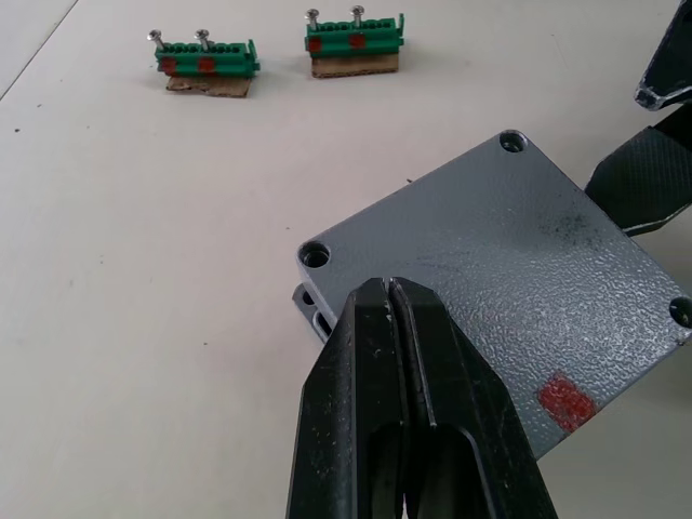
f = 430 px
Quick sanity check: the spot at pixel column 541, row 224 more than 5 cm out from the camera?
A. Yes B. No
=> A.
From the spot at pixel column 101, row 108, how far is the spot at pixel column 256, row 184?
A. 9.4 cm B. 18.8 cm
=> A.
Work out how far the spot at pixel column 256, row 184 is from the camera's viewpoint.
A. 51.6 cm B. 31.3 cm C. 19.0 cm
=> C.
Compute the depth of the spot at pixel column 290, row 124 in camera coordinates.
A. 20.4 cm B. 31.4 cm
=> A.
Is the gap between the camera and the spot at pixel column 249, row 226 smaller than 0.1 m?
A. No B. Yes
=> A.
